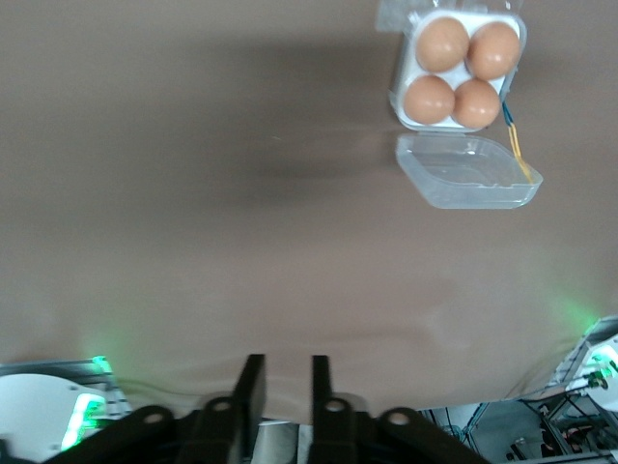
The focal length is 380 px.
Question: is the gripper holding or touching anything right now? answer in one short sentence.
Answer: no, the gripper's black fingers are open and not holding anything.

Question: How far off is pixel (282, 118) from whoever took this picture in metres? Roughly is fine.
Answer: 0.36 meters

Question: From the camera, how far is the spot at (402, 93) in metres? Roughly is fine.
Answer: 0.34 meters

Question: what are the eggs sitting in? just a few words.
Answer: an open egg carton

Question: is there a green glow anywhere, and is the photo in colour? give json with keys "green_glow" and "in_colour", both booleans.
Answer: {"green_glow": true, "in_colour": true}

